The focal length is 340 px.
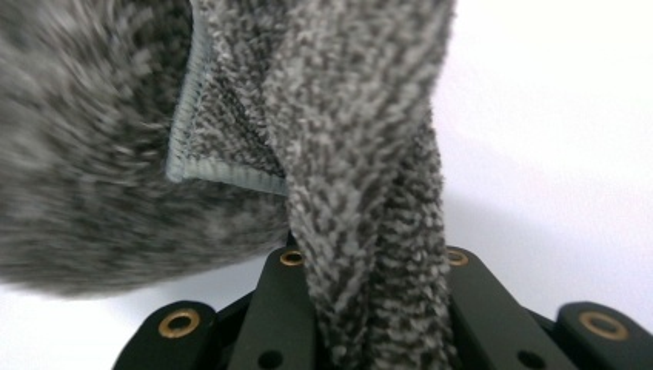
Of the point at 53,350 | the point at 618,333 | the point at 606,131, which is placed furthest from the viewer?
the point at 53,350

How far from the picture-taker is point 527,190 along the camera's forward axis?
0.159 meters

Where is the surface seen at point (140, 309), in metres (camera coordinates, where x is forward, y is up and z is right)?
(0.200, -0.074, -0.111)

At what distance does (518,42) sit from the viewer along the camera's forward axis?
7.04 inches

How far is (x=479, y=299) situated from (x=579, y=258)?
120 mm

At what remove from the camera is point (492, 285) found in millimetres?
70

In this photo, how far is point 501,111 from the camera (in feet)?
0.555

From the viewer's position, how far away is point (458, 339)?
0.062m

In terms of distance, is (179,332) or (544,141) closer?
(179,332)

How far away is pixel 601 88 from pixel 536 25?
4.8 cm

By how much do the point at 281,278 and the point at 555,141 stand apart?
15.2 cm

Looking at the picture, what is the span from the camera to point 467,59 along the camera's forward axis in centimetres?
18.5

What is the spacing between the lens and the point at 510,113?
16.8 centimetres

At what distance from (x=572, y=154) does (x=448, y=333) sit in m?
0.138

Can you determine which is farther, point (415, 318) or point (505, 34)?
point (505, 34)

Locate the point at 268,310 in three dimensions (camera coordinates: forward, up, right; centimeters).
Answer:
(6.3, -2.4, -1.1)

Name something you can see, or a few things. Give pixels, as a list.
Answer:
- grey towel (370,255)

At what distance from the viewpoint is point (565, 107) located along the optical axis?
0.530 ft
